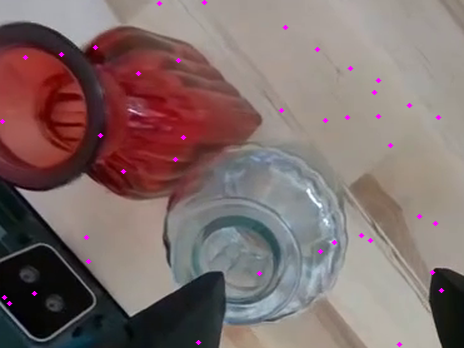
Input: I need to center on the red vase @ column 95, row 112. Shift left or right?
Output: left
